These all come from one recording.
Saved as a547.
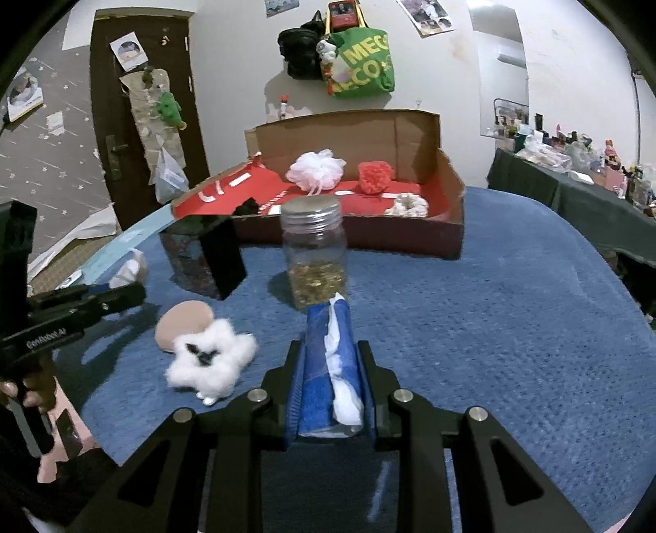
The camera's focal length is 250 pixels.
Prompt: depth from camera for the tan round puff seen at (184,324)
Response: 17.2cm

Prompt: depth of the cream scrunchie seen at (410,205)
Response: 24.7cm

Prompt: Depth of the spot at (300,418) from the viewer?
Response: 8.4cm

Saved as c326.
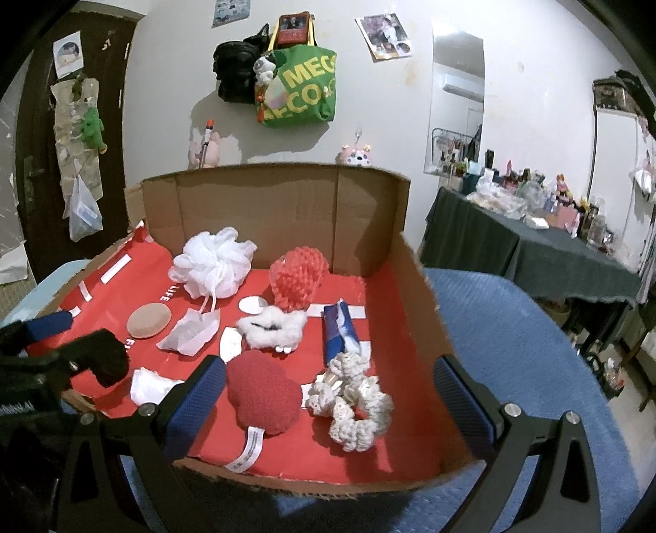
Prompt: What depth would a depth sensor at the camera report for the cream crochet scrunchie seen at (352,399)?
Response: 13.7cm

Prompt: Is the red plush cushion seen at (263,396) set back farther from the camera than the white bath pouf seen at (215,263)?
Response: no

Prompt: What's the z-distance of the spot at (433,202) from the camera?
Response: 114.1cm

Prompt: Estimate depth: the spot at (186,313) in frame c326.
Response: 22.5cm

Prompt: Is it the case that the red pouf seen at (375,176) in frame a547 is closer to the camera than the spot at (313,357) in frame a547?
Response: no

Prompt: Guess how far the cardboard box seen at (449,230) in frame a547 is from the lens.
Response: 19.6cm

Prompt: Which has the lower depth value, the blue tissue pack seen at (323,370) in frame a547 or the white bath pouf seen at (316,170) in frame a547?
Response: the blue tissue pack

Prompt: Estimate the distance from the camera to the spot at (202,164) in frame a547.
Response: 146.1cm

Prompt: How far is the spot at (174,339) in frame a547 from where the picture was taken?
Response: 15.0cm

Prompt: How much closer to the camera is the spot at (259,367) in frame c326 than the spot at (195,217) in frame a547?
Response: 4.7cm

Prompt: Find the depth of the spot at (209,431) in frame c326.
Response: 13.5cm

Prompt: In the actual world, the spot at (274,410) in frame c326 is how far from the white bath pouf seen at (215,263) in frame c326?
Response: 16.8cm

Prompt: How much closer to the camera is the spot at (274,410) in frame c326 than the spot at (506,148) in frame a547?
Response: 74.9cm

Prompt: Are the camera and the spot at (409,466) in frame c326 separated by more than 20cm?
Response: no

